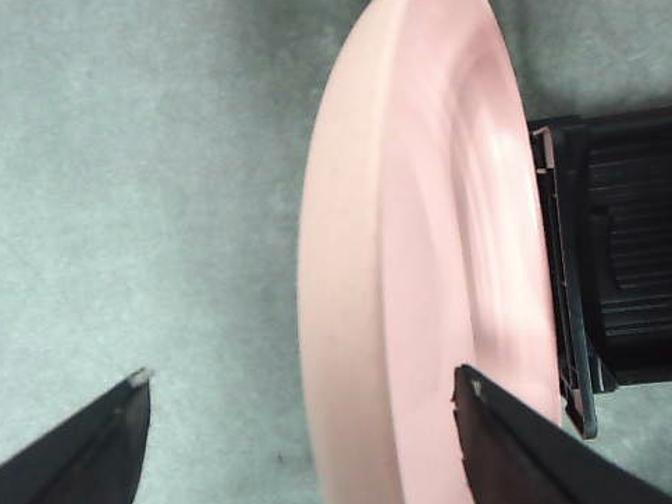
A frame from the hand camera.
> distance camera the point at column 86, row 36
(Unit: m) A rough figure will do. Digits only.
0.30
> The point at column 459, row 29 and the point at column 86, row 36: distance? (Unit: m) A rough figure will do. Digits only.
0.19
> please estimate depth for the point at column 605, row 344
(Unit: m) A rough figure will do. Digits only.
0.28
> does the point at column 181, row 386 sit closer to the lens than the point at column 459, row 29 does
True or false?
False.
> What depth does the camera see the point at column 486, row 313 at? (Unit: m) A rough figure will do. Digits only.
0.24
